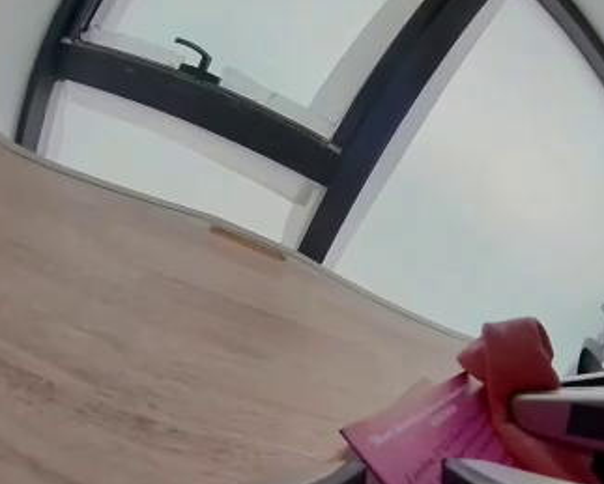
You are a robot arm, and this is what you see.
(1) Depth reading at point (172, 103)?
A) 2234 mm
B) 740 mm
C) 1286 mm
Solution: B) 740 mm
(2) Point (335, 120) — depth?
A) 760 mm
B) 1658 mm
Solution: A) 760 mm
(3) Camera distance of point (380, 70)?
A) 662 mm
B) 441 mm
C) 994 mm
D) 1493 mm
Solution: A) 662 mm
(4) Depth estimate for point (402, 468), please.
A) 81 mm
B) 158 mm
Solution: A) 81 mm
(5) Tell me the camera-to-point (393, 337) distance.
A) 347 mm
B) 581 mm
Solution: A) 347 mm
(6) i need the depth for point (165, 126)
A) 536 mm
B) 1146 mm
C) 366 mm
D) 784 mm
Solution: D) 784 mm
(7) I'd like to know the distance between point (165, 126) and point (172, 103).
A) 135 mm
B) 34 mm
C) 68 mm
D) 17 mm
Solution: C) 68 mm
